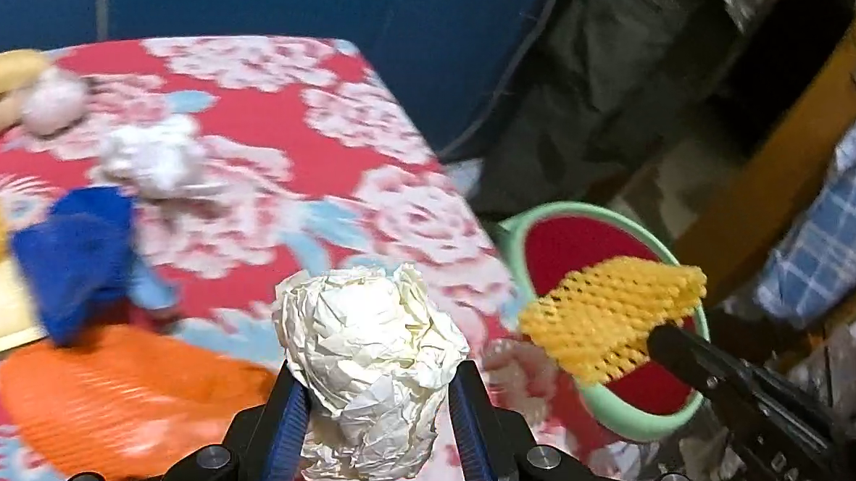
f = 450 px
Please work out how wide the crumpled cream paper ball located at column 368, row 361 is. Answer in centimetres. Just the number.
4.0
Depth of the orange sheet located at column 118, row 399 from the viewer (centimetres)? Just the number.
13.9
closer to camera: the white paper wad located at column 158, row 159 or the crumpled cream paper ball located at column 368, row 361?
crumpled cream paper ball
Between the blue cloth located at column 81, row 260 and the tabletop located at column 363, row 136, how far is it (centimetres)? Just the number.
23.9
